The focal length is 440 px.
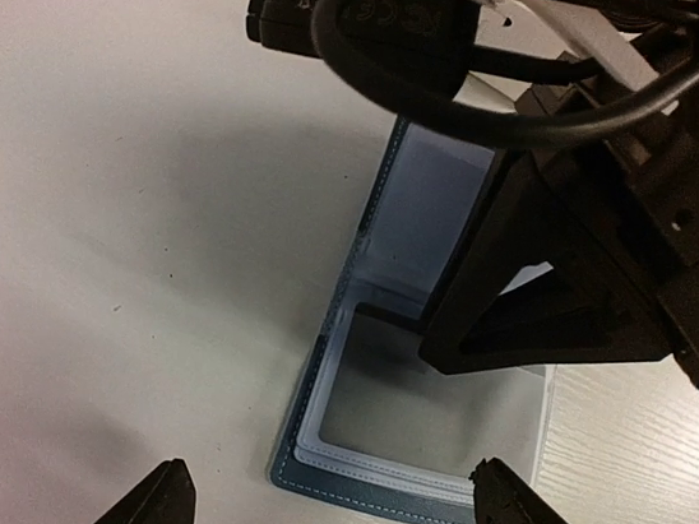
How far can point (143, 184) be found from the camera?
0.551 feet

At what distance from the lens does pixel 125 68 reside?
186mm

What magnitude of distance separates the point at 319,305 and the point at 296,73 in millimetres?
118

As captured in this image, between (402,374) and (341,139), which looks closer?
(402,374)

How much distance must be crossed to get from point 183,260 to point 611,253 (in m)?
0.144

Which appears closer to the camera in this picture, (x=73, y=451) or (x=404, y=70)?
(x=404, y=70)

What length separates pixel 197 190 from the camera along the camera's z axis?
0.564ft

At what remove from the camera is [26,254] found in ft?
0.484

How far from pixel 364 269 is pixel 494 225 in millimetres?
75

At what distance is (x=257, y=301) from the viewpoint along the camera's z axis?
16.2 centimetres

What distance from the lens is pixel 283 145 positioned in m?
0.187

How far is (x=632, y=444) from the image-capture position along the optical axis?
17.2 centimetres

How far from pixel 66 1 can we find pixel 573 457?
1.221 feet

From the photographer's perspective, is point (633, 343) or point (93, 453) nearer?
point (633, 343)

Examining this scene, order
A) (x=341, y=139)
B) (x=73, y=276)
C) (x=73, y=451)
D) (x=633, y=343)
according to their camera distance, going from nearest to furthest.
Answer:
1. (x=633, y=343)
2. (x=73, y=451)
3. (x=73, y=276)
4. (x=341, y=139)

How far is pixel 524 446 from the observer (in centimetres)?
16.1

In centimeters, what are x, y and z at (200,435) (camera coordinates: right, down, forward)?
(-5.3, 6.2, 14.1)

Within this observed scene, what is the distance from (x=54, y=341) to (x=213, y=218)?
0.082 m

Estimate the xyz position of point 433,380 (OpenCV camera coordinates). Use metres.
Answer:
(0.033, 0.046, 0.163)

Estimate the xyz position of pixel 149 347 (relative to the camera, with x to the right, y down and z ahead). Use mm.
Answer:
(-74, 32, 148)

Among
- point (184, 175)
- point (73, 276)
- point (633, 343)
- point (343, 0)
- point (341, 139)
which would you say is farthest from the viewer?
point (341, 139)

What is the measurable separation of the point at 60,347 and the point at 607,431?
9.49 inches

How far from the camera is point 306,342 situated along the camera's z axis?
16.0 centimetres
